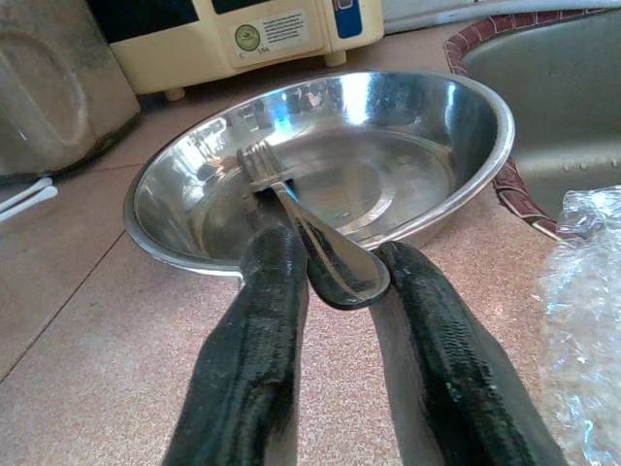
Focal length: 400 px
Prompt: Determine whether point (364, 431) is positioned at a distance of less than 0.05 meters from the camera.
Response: no

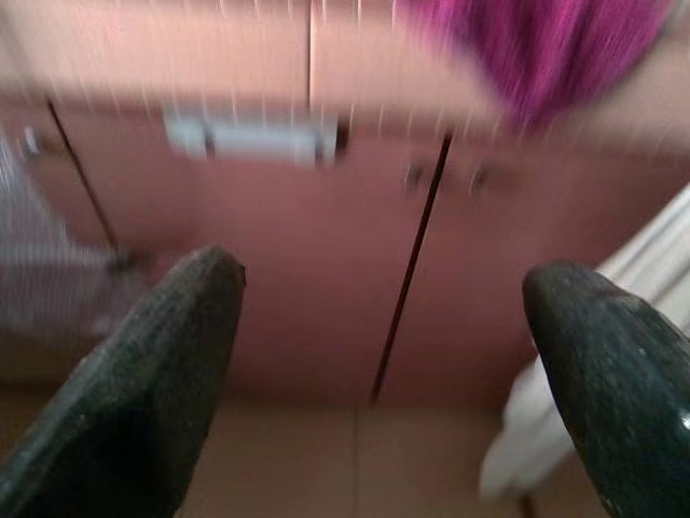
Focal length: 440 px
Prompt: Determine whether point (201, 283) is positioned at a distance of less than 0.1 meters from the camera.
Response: yes

